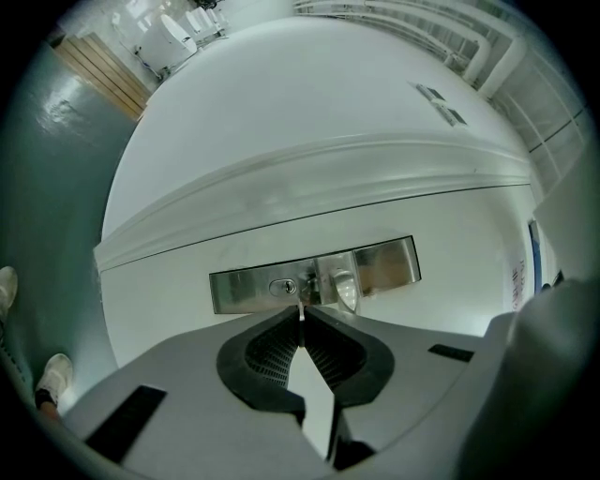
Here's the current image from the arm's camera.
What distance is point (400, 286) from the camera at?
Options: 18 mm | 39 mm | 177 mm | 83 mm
177 mm
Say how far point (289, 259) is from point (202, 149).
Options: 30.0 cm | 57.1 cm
30.0 cm
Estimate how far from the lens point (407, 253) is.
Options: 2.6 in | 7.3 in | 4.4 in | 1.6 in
7.3 in
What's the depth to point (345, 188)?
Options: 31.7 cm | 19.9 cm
19.9 cm
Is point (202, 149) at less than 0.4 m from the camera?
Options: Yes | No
Yes
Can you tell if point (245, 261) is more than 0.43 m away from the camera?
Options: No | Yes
No
